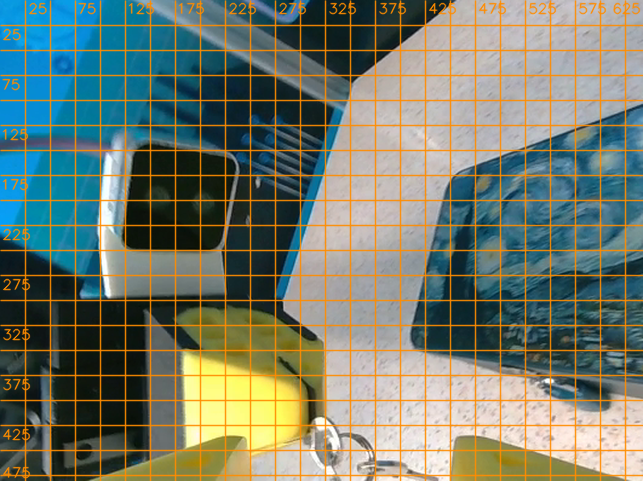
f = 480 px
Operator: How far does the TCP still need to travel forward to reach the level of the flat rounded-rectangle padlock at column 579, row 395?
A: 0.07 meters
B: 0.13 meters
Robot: B
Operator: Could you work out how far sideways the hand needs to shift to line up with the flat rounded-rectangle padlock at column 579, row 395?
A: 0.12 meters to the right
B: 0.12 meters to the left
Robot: A
